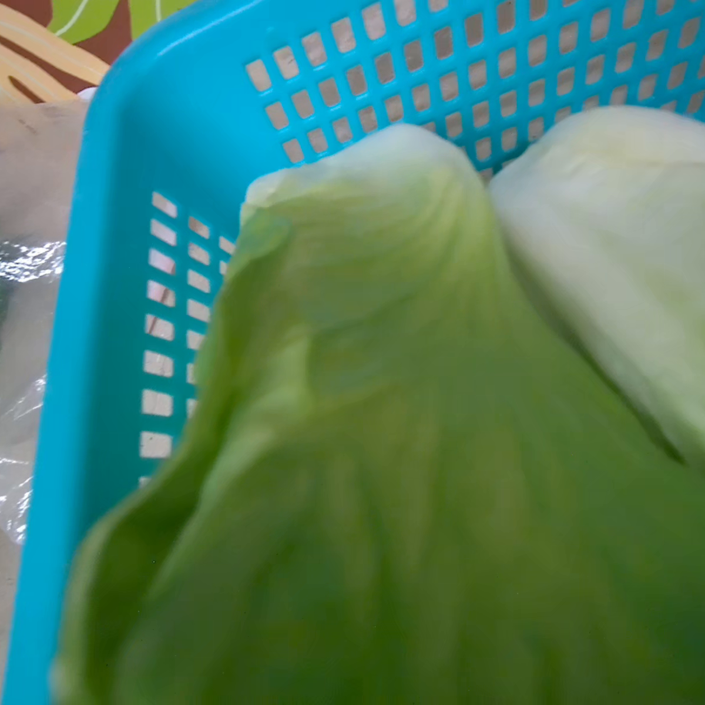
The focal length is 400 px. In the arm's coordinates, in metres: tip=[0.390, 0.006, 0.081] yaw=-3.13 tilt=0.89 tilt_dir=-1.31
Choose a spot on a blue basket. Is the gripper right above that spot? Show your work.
Blue basket: at (255, 84)
Spot straight below the gripper: (412, 557)
Offset right in the picture ≈ -0.036 m
Offset up in the picture ≈ 0.149 m
Picture right, in the arm's axes = (cos(yaw), sin(yaw)) = (cos(-3.13), sin(-3.13)) = (-1.000, -0.012)
Picture up, in the arm's axes = (-sin(yaw), cos(yaw)) = (0.012, -1.000)
Move = offset right * picture right + offset up * picture up = -0.036 * (-1.000, -0.012) + 0.149 * (0.012, -1.000) = (0.038, -0.149) m
Target = tip + move = (0.390, 0.006) + (0.038, -0.149) = (0.428, -0.143) m
Length of the move = sqrt(0.038^2 + (-0.149)^2) = 0.154 m
Lined up (within 0.02 m)? 0.154 >= 0.02, so no
